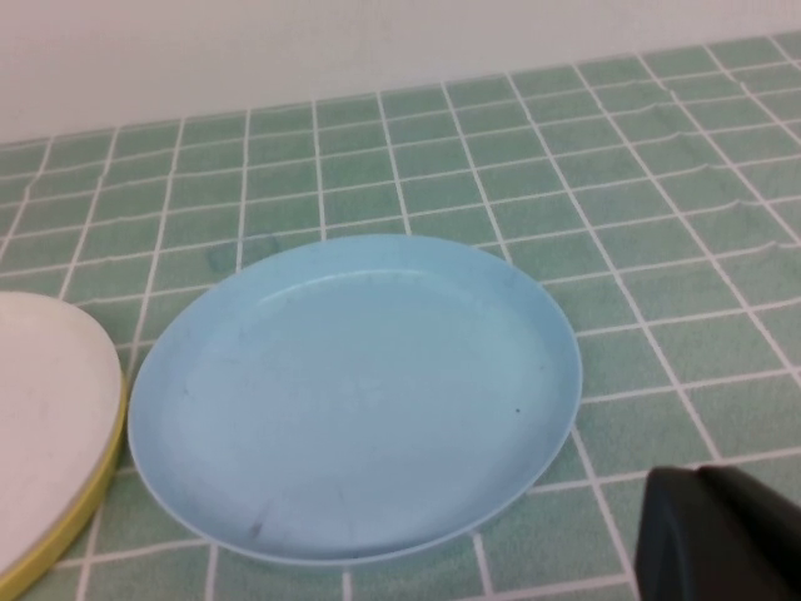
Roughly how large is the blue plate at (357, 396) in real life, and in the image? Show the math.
Real span ≈ 19.0 cm
Edge pixels: (130, 438), (581, 360)
Span in pixels = sqrt((581 - 130)^2 + (438 - 360)^2) = 458 px
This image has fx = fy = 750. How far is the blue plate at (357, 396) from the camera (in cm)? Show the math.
Depth = focal length * real span / span in pixels = 750 * 19.0 / 458 = 31.1 cm
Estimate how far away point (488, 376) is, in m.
0.34
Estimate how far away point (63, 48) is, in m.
0.49
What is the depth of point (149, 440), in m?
0.31
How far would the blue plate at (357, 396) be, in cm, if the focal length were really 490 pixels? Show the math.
Depth = focal length * real span / span in pixels = 490 * 19.0 / 458 = 20.3 cm
